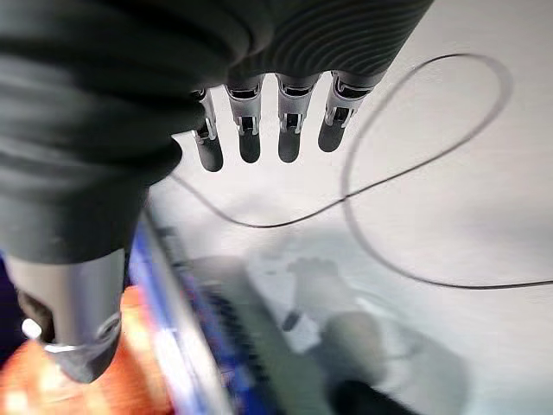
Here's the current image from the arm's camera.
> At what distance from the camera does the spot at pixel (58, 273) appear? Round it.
about 6 cm
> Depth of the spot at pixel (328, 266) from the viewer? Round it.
about 50 cm
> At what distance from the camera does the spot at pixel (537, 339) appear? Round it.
about 38 cm
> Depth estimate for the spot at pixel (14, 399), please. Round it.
about 22 cm
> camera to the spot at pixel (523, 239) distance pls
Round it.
about 44 cm
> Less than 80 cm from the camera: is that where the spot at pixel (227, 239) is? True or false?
true
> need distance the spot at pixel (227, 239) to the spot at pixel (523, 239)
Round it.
about 52 cm
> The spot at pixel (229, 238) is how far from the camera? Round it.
about 57 cm
